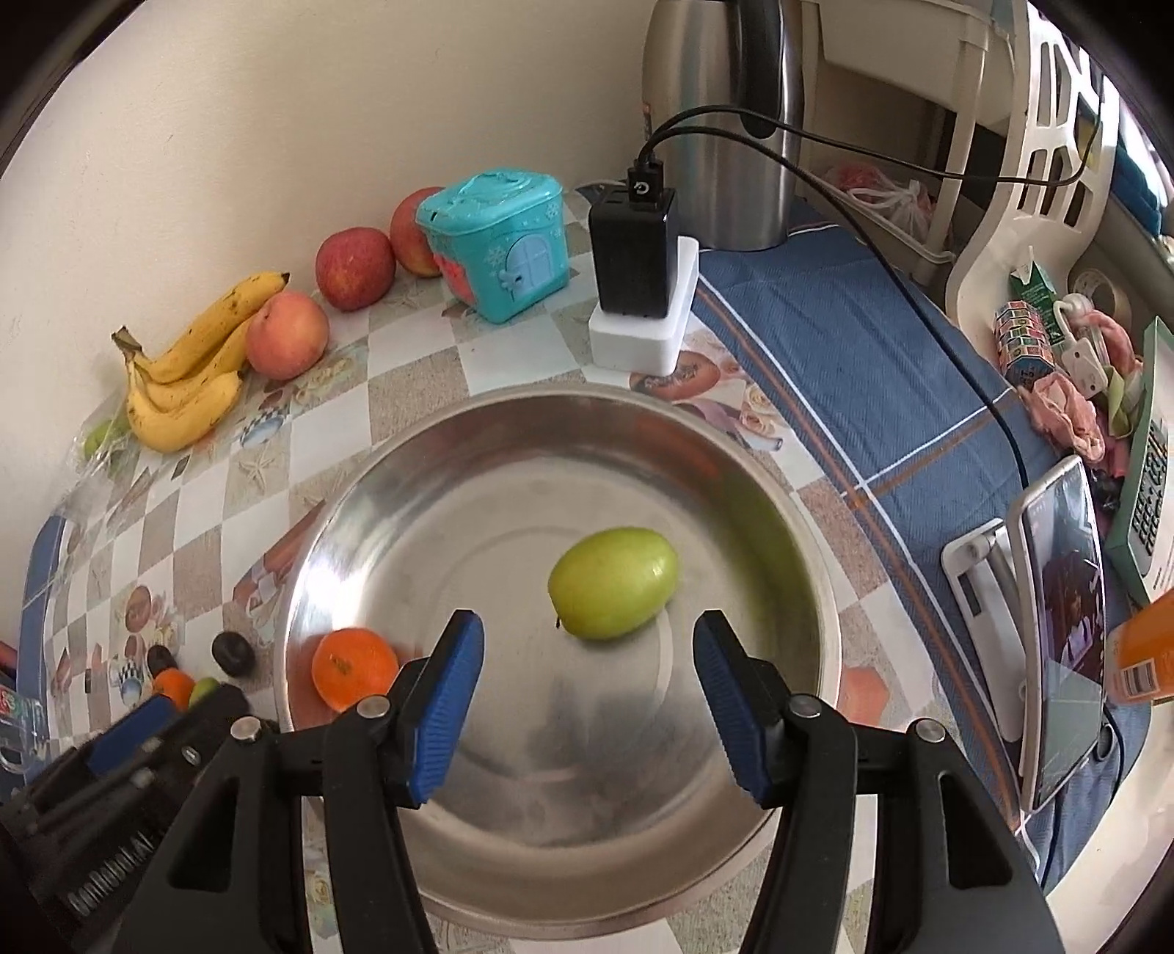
(1) Moving straight at a fixed speed, which of the green fruit located at [613, 581] or the steel kettle located at [719, 180] would take the camera more seconds to touch?
Solution: the steel kettle
(2) If someone wrongly assumed the steel kettle located at [719, 180] and the orange located at [352, 667] were equally far from the camera, would they overestimate or underestimate how big the orange located at [352, 667] is compared with the steel kettle located at [719, 180]?
Solution: overestimate
(3) If the image were rotated 180 degrees, which side of the green fruit located at [613, 581] would the orange located at [352, 667] be on, left or right?
Solution: right
(4) Scanning the photo from top to bottom, do you reach the black charger located at [633, 227] before the orange located at [352, 667]?
Solution: yes
(5) Suppose this photo were printed on window glass so it reads correctly from indoors. Seen from outdoors, is the orange located at [352, 667] to the right or left of the steel kettle located at [719, 180]?
Solution: right
